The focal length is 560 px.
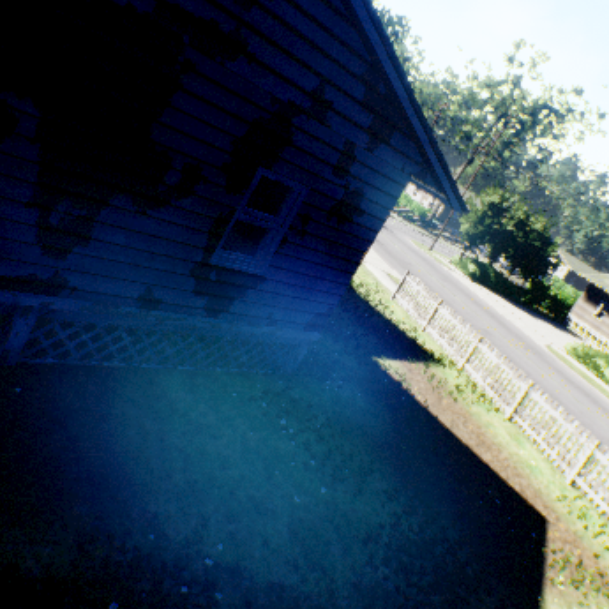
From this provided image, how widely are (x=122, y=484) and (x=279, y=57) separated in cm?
541

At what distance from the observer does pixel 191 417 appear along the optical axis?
838cm

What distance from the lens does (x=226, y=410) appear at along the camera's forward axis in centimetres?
898

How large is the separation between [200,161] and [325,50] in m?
2.27

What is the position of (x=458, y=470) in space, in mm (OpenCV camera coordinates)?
(3056, 3246, 10989)

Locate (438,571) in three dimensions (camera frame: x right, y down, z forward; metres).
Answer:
(1.89, 3.67, 7.87)

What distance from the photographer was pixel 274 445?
8732 millimetres

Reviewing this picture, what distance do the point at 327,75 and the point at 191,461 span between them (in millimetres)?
5451

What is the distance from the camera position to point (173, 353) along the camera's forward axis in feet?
32.0

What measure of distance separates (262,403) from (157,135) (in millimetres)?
4707

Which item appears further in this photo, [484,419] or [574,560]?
[484,419]

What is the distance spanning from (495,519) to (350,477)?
3.07 meters

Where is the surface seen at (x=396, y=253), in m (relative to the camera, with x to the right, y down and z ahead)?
(5.64, -3.11, 33.47)

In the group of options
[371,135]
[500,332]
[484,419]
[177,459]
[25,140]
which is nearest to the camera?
[25,140]

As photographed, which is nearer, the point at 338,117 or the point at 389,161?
the point at 338,117

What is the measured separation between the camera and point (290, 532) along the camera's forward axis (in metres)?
7.19

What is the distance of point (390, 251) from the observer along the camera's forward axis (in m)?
33.0

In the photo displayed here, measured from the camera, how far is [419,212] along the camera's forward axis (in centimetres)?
5921

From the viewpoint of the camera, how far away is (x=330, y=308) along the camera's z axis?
10692mm

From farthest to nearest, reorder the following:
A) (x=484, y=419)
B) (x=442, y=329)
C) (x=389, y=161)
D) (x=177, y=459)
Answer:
(x=442, y=329) → (x=484, y=419) → (x=389, y=161) → (x=177, y=459)

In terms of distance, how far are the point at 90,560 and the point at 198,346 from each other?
4.11 m

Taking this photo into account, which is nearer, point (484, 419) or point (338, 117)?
point (338, 117)

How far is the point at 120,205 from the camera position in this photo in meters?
7.17
